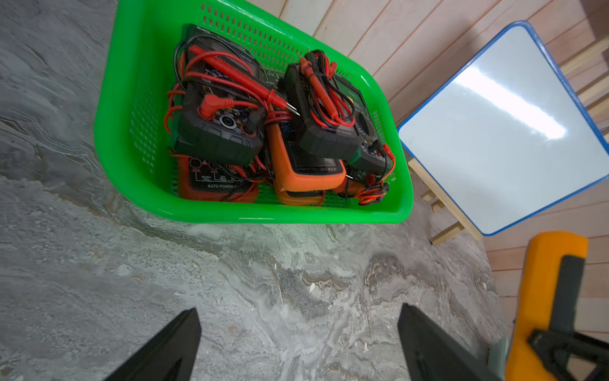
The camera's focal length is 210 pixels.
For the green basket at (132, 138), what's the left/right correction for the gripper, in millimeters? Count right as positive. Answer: -131
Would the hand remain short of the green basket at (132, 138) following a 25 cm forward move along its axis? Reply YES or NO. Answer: NO
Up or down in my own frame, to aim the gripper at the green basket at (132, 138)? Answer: up
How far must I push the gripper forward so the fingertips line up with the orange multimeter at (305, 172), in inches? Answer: 5.7
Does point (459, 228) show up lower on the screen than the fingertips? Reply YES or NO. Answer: NO
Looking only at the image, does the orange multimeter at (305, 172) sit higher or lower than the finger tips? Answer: higher
